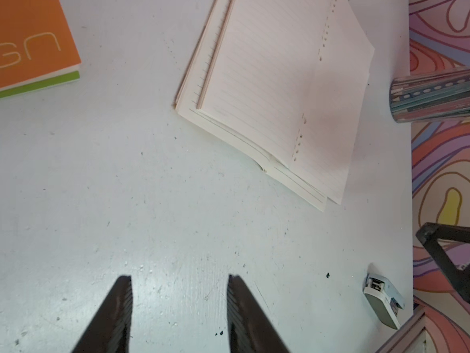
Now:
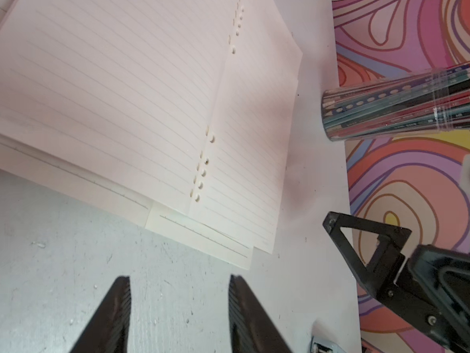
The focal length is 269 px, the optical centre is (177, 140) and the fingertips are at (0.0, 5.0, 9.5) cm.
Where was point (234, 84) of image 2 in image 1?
[320, 83]
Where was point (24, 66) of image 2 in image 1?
[221, 85]
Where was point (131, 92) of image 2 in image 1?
[265, 94]
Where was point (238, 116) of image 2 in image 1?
[322, 105]
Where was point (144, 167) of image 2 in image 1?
[271, 137]
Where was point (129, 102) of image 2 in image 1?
[264, 100]
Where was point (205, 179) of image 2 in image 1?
[300, 147]
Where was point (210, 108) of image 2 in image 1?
[304, 100]
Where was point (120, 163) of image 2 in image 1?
[260, 134]
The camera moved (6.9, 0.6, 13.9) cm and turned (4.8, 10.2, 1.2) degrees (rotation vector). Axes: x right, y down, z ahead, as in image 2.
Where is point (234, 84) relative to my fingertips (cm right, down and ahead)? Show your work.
Match in image 1: (320, 83)
Lens distortion: small
With the camera's turn undone = (320, 83) rotated by (-4.8, -10.2, -1.2) degrees = (261, 107)
Shift in x = 261 − 234 = 27 px
Pixels from centre = 261 − 177 = 84 px
Depth = (focal length × move right − pixels from centre × move ahead) ÷ shift = (269 × 6.9 − 84 × 13.9) ÷ 27 = (1856.1 − 1167.6) ÷ 27 = 688.5 ÷ 27 = 25.5 cm
Right of the camera ≈ 5.4 cm
Down from the camera ≈ -4.9 cm
From the fingertips = (right, down, depth) − fingertips = (5.4, -4.9, 25.5) − (0.0, 5.0, 9.5) = (5.4, -9.9, 16.0) cm
Would closing now pinch that exact spot? no
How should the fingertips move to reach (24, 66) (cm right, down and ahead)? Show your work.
Match in image 1: (221, 85)
Lens distortion: small
With the camera's turn undone = (221, 85) rotated by (-4.8, -10.2, -1.2) degrees = (172, 108)
Shift in x = 172 − 24 = 148 px
Pixels from centre = 172 − 177 = -5 px
Depth = (focal length × move right − pixels from centre × move ahead) ÷ shift = (269 × 6.9 − (-5) × 13.9) ÷ 148 = (1856.1 − (-69.5)) ÷ 148 = 1925.6 ÷ 148 = 13.0 cm
Right of the camera ≈ -7.5 cm
Down from the camera ≈ -3.4 cm
From the fingertips = (right, down, depth) − fingertips = (-7.5, -3.4, 13.0) − (0.0, 5.0, 9.5) = (-7.5, -8.4, 3.5) cm
Would closing now pinch that exact spot? no
